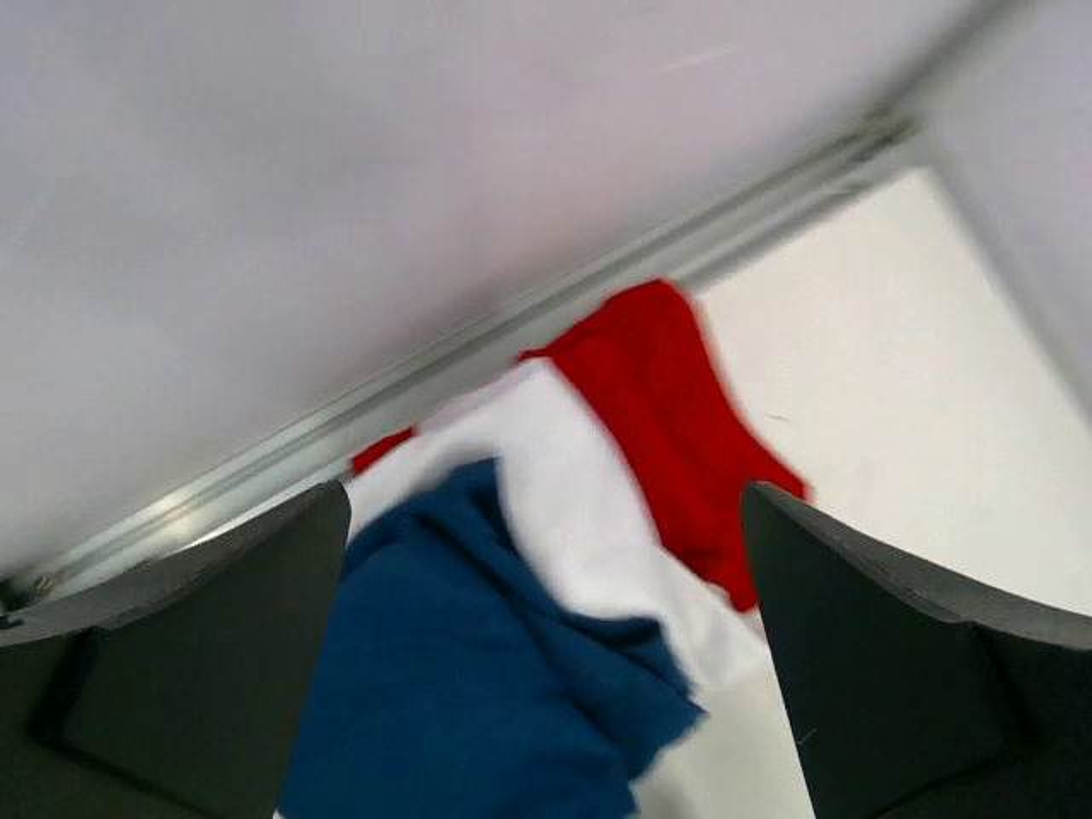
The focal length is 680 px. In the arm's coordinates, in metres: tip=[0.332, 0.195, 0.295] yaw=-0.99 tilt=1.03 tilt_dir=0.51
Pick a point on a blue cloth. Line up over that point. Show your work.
Blue cloth: at (471, 700)
Going straight down, the gripper lands at: (482, 512)
Error right in the picture ≈ -0.004 m
Error up in the picture ≈ -0.098 m
Picture right, in the arm's axes = (cos(yaw), sin(yaw)) = (cos(-0.99), sin(-0.99)) = (0.549, -0.836)
Picture up, in the arm's axes = (-sin(yaw), cos(yaw)) = (0.836, 0.549)
Move = error right · picture right + error up · picture up = -0.004 · (0.549, -0.836) + (-0.098) · (0.836, 0.549) = (-0.084, -0.050) m
Target = tip + move = (0.332, 0.195) + (-0.084, -0.050) = (0.248, 0.145) m
Distance to move = √((-0.084)² + (-0.050)²) = 0.098 m
Already lined up (within 0.02 m)? 0.098 ≥ 0.02, so no
